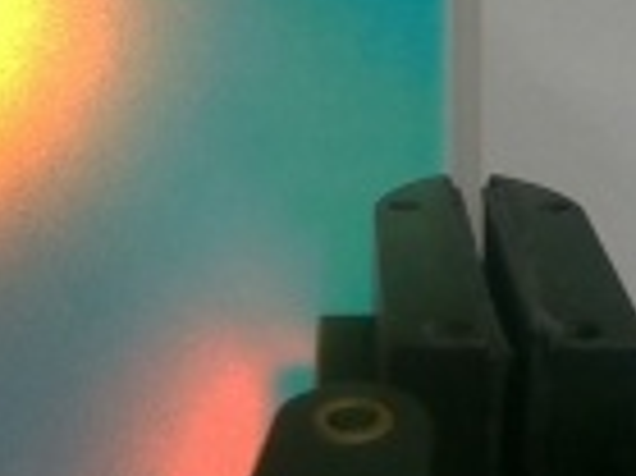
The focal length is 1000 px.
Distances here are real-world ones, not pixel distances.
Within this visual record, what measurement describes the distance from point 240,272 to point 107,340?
0.015 meters

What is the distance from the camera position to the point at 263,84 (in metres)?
0.108

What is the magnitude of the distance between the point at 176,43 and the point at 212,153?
0.013 meters

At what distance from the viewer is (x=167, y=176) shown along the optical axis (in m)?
0.107

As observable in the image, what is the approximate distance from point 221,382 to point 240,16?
0.039 metres

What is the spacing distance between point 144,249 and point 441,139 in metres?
0.034

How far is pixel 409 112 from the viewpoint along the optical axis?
10.8 centimetres

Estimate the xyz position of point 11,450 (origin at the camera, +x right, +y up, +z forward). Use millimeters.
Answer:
(-31, -22, 104)

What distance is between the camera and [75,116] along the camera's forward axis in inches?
4.25

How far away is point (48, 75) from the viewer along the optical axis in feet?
0.357

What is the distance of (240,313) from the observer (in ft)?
0.342

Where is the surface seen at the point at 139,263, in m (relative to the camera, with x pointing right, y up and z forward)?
(-0.018, -0.003, 0.106)

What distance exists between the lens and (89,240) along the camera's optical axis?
0.349 feet

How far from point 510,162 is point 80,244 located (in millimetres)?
182

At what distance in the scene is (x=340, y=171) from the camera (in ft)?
0.350

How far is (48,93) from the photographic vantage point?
4.27 inches

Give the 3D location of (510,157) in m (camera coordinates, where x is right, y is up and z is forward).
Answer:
(0.053, 0.022, 0.271)
